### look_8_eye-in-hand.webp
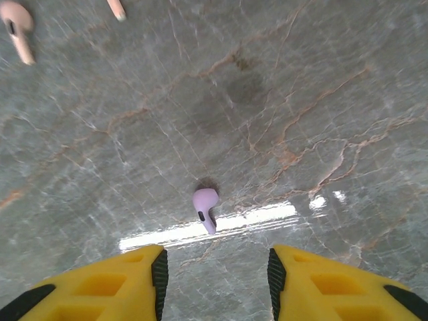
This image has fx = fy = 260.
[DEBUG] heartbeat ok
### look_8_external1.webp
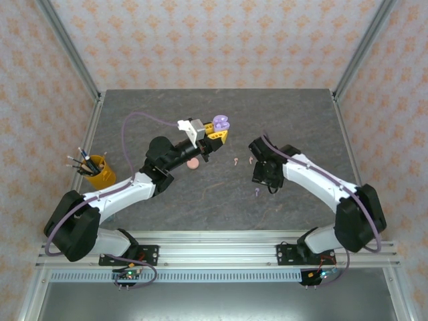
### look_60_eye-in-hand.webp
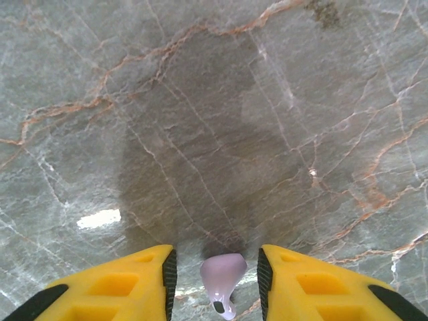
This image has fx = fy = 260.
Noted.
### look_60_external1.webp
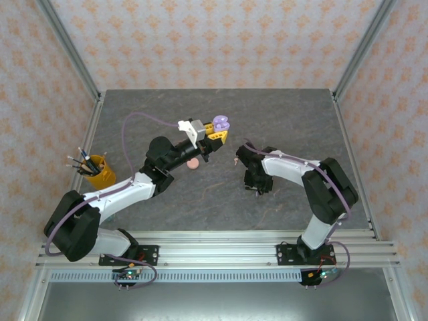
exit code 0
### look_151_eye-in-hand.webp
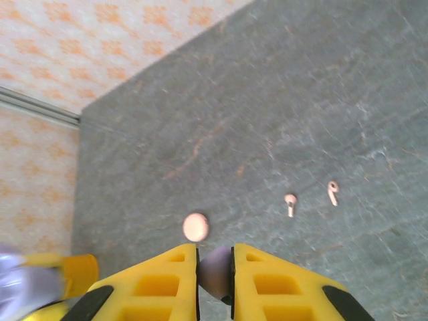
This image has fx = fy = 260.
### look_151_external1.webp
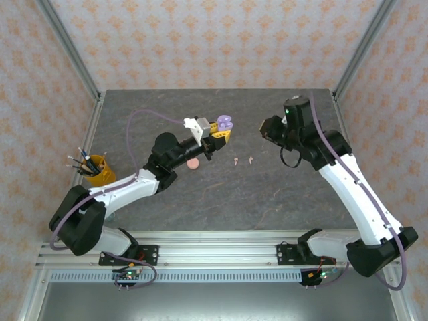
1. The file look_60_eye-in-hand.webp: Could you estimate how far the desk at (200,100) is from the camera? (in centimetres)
7.6
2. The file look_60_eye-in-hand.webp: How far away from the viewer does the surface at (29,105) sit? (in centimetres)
7.4
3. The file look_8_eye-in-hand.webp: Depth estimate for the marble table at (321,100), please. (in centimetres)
15.3
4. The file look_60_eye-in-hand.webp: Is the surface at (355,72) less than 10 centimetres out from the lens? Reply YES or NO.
YES
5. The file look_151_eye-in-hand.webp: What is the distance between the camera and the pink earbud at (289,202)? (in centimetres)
38.3
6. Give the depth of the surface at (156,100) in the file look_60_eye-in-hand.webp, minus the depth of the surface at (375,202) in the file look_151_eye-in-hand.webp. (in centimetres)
-25.6
